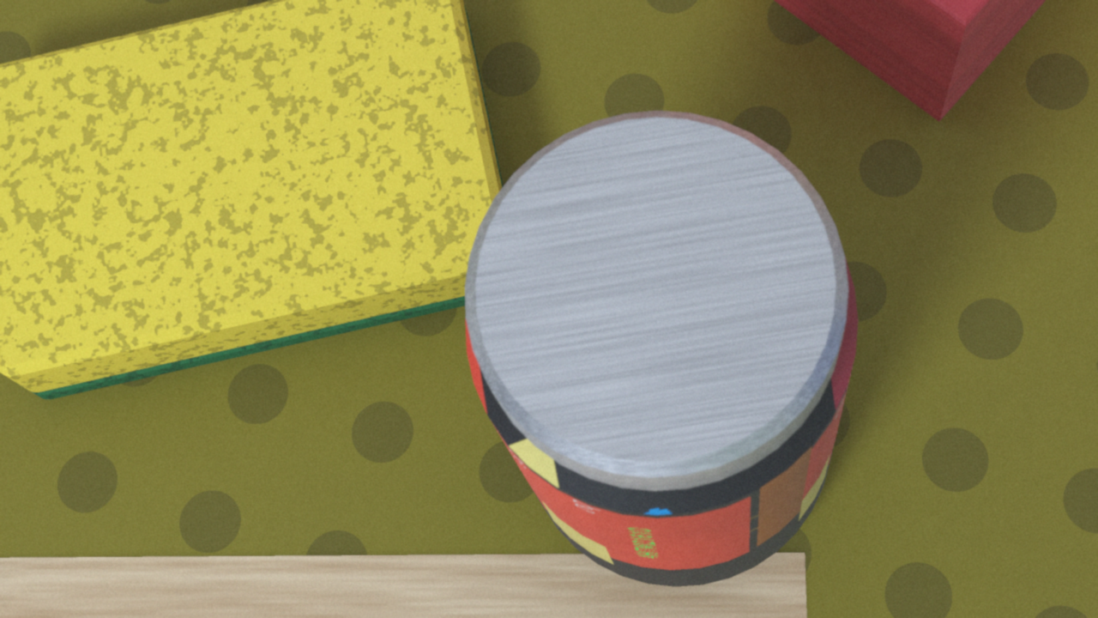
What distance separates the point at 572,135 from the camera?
284 mm

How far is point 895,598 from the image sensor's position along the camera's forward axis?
0.37m

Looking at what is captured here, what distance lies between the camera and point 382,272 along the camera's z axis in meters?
0.38

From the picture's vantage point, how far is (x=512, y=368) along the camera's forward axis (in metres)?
0.27

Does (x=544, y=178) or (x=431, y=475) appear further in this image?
(x=431, y=475)

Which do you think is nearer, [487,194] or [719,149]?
[719,149]

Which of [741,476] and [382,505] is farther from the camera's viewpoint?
[382,505]

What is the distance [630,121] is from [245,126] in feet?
0.44

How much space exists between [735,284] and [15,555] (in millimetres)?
198

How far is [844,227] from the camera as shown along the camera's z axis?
39.3cm

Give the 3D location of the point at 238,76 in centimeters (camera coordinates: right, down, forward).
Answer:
(-6.9, -5.2, 39.2)

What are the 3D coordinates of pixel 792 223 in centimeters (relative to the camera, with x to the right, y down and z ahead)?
(3.8, -1.3, 27.5)

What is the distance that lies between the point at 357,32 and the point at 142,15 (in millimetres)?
66

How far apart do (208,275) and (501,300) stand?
122 mm

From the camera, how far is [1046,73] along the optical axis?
0.40 meters

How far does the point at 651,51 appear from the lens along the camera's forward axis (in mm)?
410

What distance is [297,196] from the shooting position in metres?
0.38

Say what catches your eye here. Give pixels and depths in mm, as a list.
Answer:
- sponge (237,186): 384 mm
